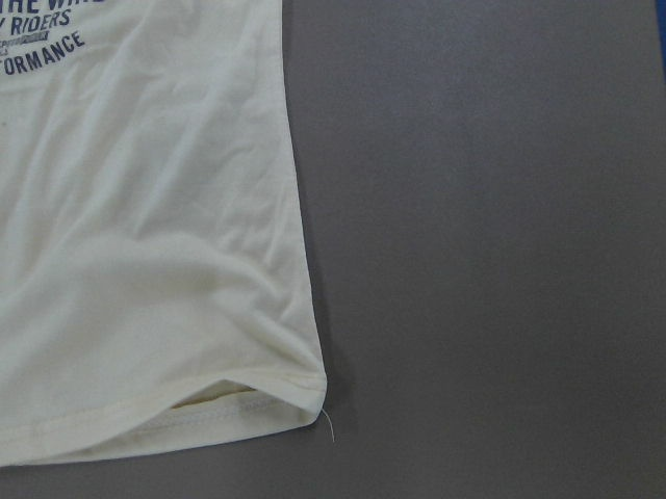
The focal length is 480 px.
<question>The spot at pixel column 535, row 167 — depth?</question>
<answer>10.7 inches</answer>
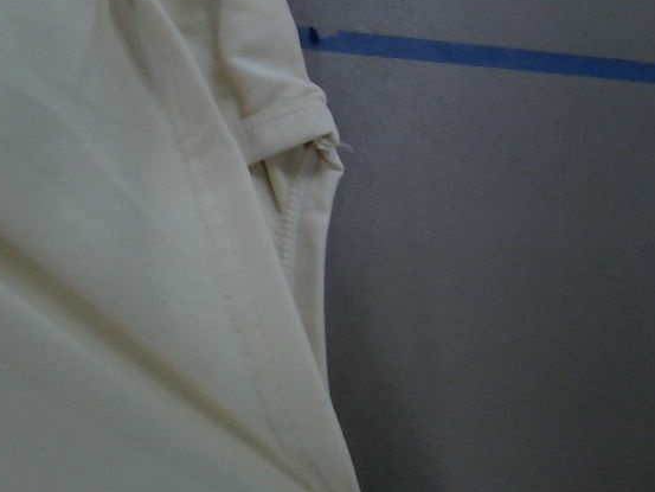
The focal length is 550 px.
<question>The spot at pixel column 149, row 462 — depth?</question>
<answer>6.5 inches</answer>
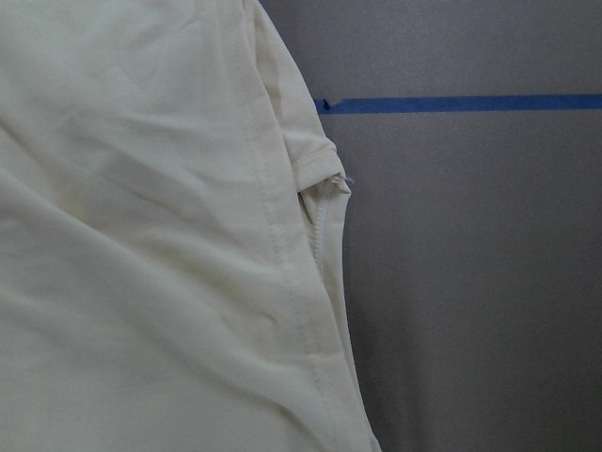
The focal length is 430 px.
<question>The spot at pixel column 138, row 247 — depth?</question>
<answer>9.7 inches</answer>
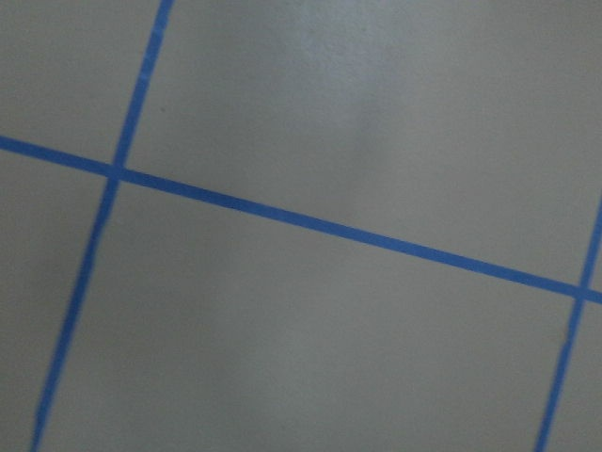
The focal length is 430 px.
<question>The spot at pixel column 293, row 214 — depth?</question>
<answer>13.7 inches</answer>
